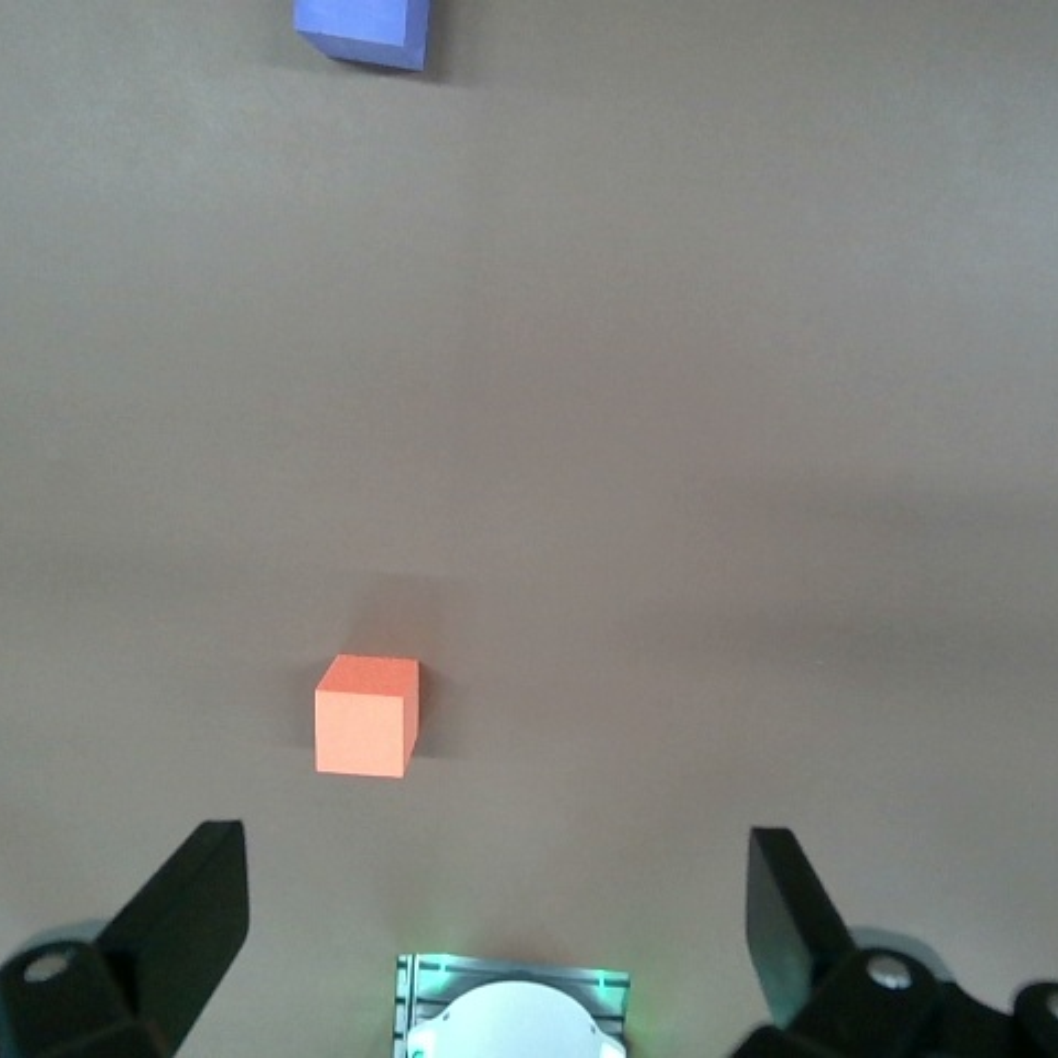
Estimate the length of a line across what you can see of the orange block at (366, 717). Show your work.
Physical size ≈ 8.6 cm
Endpoints: (366, 655), (366, 776)
Size in pixels = 776 - 655 = 121 px
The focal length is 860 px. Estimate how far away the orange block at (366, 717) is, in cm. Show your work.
Distance = focal length * physical size / size in pixels = 860 * 8.6 / 121 = 61.1 cm
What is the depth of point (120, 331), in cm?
55.8
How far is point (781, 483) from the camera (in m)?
0.586
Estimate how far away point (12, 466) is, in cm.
58.7
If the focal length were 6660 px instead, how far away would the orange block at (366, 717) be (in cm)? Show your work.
Distance = focal length * physical size / size in pixels = 6660 * 8.6 / 121 = 473.4 cm
